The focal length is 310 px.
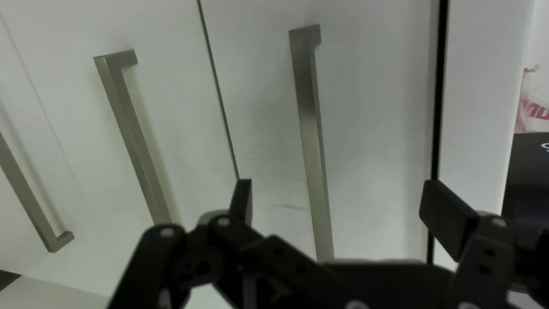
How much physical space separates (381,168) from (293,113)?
7.7 cm

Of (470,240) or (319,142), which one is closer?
(470,240)

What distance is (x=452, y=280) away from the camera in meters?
0.077

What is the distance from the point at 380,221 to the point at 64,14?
0.331 metres

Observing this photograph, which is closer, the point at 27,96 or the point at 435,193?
the point at 435,193

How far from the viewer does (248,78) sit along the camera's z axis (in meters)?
0.242

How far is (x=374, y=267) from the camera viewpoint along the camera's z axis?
9.4cm

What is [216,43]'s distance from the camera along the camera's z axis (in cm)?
24.1

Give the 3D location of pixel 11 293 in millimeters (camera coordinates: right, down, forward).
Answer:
(-502, 261, 596)

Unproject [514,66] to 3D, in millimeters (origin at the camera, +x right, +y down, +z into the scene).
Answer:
(128, -48, 169)

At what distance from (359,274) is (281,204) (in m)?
0.194

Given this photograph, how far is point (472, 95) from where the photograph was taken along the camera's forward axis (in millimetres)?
182

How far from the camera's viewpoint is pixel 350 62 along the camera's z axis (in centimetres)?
20.9

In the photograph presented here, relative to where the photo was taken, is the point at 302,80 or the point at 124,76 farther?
the point at 124,76

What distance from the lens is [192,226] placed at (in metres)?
0.340

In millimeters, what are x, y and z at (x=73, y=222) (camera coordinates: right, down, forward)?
(-286, 94, 442)

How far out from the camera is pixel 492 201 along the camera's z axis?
0.203 meters

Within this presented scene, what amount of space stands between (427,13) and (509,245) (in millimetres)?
136

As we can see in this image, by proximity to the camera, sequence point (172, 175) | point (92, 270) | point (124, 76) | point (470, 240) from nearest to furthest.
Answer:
point (470, 240) < point (124, 76) < point (172, 175) < point (92, 270)

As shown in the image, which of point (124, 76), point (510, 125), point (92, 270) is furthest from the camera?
point (92, 270)

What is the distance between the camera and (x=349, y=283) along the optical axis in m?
0.082

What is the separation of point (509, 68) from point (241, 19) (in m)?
0.168

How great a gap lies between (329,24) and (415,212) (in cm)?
14.8
